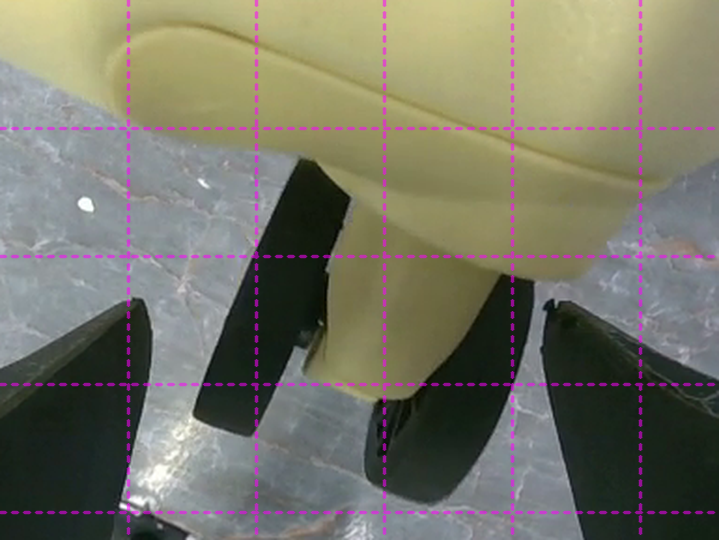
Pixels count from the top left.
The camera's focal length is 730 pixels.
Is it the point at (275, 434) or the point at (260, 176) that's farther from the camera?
The point at (275, 434).
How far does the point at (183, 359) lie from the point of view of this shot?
356 millimetres.
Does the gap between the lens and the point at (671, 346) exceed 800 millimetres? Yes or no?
No.
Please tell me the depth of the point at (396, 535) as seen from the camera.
401 millimetres.
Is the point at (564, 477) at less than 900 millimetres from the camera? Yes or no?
Yes.
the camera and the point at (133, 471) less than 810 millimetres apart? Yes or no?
Yes.
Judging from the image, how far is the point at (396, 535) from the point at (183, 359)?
152 millimetres.
